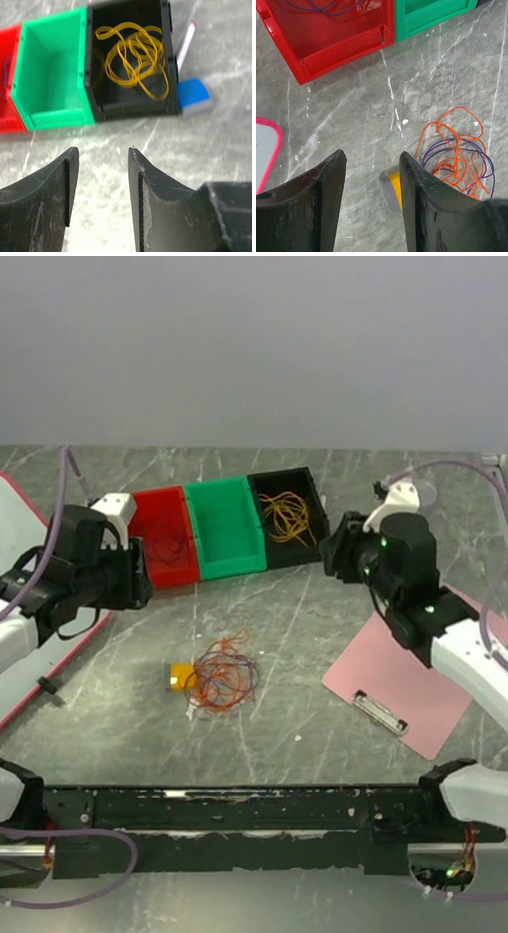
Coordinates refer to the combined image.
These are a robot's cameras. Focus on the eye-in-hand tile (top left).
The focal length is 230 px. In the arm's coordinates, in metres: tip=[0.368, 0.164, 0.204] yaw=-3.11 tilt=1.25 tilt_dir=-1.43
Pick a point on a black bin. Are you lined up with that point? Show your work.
Black bin: at (170, 79)
Going straight down, the gripper lands at: (149, 184)
Offset right in the picture ≈ 0.046 m
Offset up in the picture ≈ 0.120 m
Picture right, in the arm's axes = (cos(yaw), sin(yaw)) = (cos(-3.11), sin(-3.11)) = (-1.000, -0.032)
Picture up, in the arm's axes = (-sin(yaw), cos(yaw)) = (0.032, -1.000)
Move = offset right * picture right + offset up * picture up = 0.046 * (-1.000, -0.032) + 0.120 * (0.032, -1.000) = (-0.042, -0.121) m
New position = tip + move = (0.368, 0.164) + (-0.042, -0.121) = (0.326, 0.043) m
Distance to move = sqrt((-0.042)^2 + (-0.121)^2) = 0.128 m
Lined up (within 0.02 m)? 0.128 >= 0.02, so no
